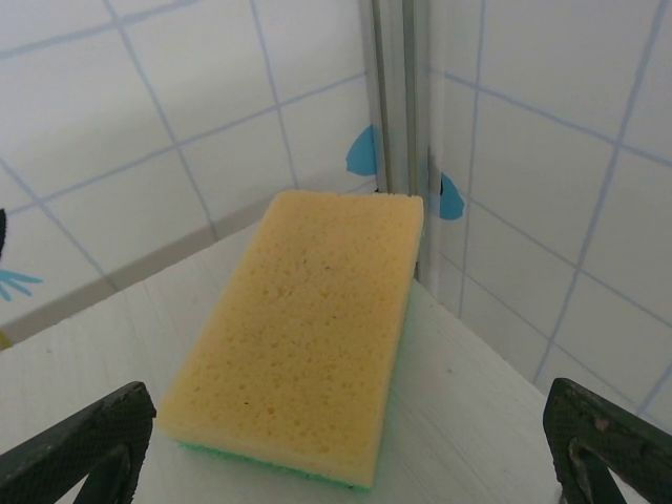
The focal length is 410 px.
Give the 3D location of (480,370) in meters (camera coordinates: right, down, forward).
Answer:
(0.049, 0.041, 0.142)

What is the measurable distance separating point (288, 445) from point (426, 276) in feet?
1.092

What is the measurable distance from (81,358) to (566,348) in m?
0.308

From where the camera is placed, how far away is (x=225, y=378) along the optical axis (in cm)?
13.2

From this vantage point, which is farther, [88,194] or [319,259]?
[88,194]

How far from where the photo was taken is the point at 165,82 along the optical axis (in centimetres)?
23.0

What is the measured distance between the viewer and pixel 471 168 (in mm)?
300

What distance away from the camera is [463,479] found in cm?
11.9

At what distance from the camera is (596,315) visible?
10.36 inches

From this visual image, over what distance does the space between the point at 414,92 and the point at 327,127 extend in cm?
6.7

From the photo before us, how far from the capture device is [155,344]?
0.562ft

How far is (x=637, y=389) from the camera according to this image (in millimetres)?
263

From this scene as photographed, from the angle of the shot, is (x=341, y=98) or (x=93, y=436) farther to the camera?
(x=341, y=98)

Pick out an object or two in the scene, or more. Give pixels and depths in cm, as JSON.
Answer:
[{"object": "yellow-topped sponge", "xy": [299, 327], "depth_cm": 14.1}]

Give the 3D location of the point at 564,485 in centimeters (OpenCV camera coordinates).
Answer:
(4.8, 5.0, 8.7)

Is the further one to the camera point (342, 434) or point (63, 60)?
point (63, 60)

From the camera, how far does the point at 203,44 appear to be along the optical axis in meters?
0.229

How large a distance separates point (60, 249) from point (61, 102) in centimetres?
9.0
